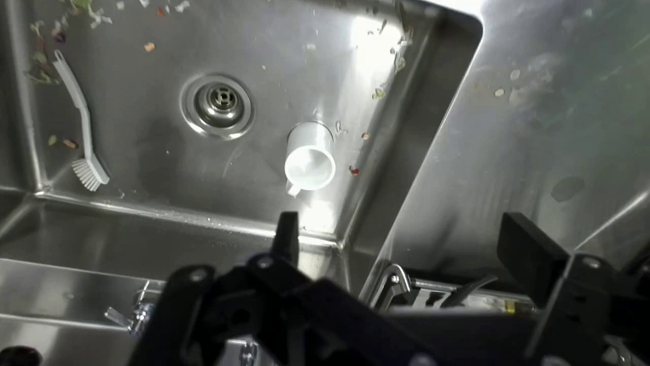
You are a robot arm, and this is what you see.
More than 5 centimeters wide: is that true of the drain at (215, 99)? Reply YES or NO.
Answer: YES
